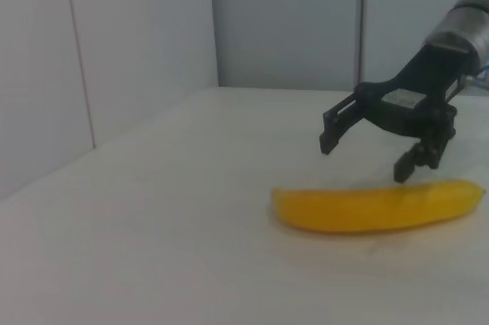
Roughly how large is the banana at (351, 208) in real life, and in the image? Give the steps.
Actual size ≈ 17.9 cm
Endpoints: (275, 212), (478, 203)
Apparent size = √((478 − 275)² + (212 − 203)²) = 203 px
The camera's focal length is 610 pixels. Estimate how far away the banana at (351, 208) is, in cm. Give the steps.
Distance from the camera = focal length × actual size ÷ apparent size = 610 × 17.9 ÷ 203 = 53.8 cm
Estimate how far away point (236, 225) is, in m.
0.577
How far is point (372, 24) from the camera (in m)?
0.981
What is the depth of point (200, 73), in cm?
107.2
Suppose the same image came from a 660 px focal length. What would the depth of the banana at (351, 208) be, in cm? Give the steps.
Distance from the camera = focal length × actual size ÷ apparent size = 660 × 17.9 ÷ 203 = 58.2 cm
